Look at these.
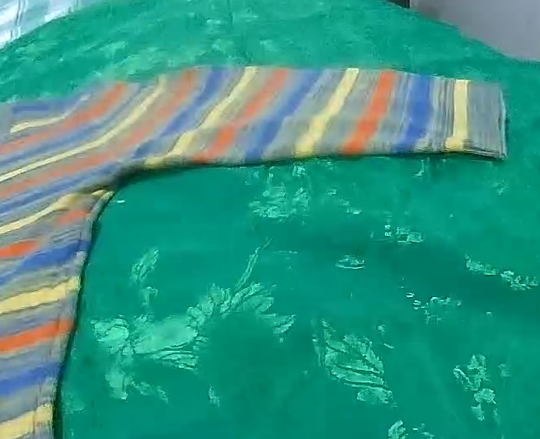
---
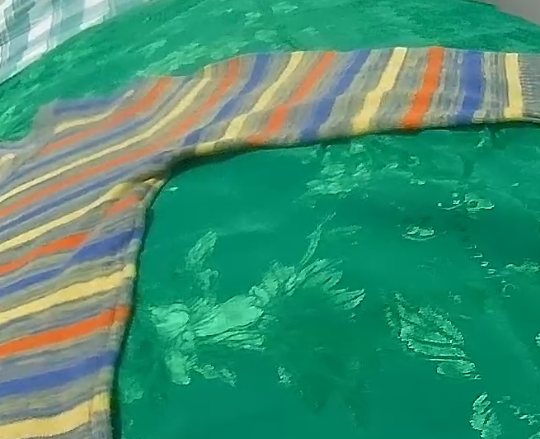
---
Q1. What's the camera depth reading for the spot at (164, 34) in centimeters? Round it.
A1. Estimated at 64cm.

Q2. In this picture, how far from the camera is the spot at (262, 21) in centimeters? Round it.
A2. 53cm or so.

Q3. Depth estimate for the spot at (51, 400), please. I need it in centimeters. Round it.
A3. Somewhere near 19cm.

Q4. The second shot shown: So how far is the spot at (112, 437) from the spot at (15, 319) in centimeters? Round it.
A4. 11cm

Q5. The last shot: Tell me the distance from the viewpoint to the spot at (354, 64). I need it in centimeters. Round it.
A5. The camera is 34cm from the spot at (354, 64).

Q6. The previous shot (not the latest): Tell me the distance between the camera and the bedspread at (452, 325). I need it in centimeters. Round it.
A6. About 18cm from the camera.

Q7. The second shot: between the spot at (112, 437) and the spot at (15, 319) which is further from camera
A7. The spot at (15, 319), by depth.

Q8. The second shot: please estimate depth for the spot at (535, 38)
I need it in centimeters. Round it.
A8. Its depth is about 34cm.

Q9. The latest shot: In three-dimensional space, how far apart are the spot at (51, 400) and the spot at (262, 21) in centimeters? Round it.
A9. Roughly 45cm in a straight line.

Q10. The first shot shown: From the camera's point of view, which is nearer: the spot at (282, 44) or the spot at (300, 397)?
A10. The spot at (300, 397), by the look of it.

